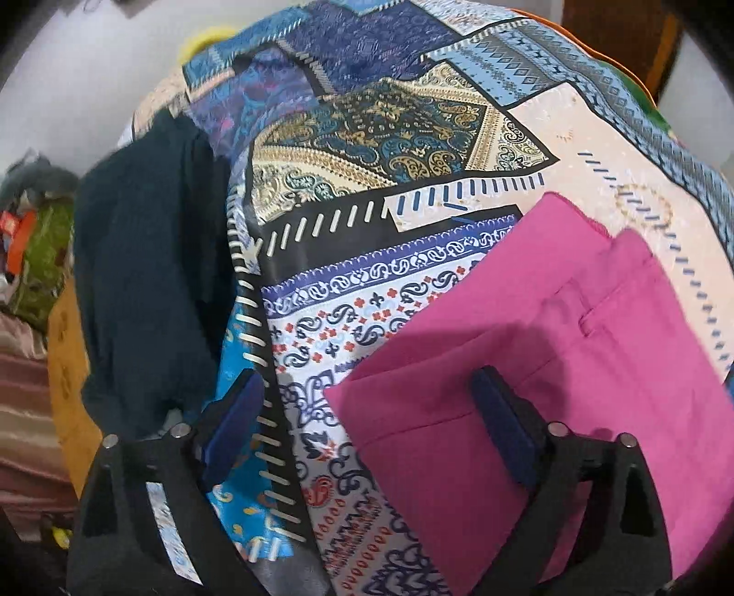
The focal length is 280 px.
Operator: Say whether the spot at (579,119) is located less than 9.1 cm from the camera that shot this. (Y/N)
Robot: N
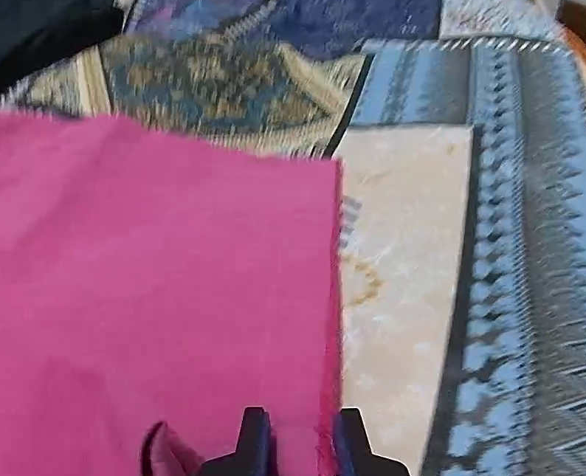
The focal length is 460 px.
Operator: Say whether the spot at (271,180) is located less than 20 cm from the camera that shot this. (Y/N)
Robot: N
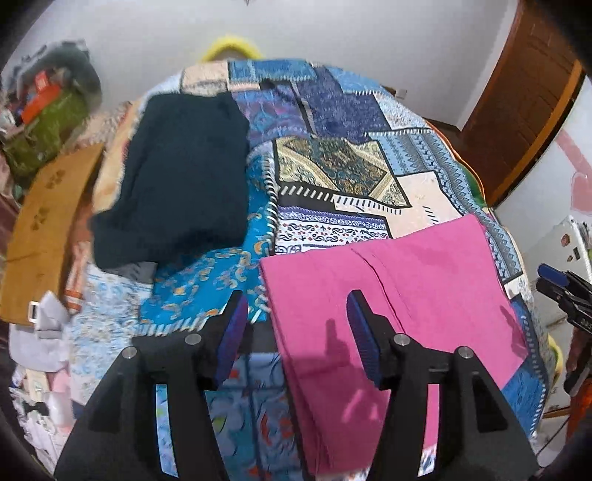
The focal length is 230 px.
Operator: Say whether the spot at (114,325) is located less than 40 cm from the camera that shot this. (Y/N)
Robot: Y
